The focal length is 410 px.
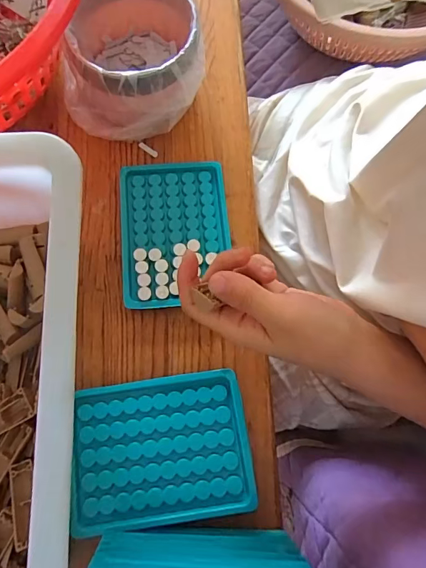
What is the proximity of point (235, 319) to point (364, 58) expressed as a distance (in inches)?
15.56

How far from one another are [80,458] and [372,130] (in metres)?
0.35

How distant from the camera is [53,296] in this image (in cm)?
28.9

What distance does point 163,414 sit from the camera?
1.061ft

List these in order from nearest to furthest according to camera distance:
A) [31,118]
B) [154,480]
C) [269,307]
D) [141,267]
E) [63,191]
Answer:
[269,307], [63,191], [154,480], [141,267], [31,118]

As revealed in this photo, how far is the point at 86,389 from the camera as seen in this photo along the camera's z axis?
0.32 metres

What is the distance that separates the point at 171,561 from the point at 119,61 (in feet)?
1.36

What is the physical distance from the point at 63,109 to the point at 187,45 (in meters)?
0.14

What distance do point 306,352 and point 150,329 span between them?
149mm

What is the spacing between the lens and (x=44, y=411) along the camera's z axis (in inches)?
10.98

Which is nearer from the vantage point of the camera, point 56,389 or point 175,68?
point 56,389

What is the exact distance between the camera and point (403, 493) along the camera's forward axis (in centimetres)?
33.8

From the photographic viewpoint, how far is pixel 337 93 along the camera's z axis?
39.5 cm

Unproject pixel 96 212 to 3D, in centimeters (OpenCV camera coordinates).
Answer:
(-10.9, -6.8, 36.5)

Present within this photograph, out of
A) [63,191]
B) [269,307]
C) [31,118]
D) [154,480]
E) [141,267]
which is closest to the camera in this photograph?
[269,307]

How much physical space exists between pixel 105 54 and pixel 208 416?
35.6cm

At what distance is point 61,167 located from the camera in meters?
0.26

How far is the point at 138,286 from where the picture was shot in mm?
345

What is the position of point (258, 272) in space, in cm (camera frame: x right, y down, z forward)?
(2.8, -0.9, 27.0)

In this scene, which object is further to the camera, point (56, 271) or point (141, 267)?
point (141, 267)

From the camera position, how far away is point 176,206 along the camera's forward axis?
14.44 inches

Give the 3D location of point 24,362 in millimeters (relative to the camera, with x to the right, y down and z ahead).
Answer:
(-143, 58, 304)

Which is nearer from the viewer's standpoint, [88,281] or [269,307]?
[269,307]
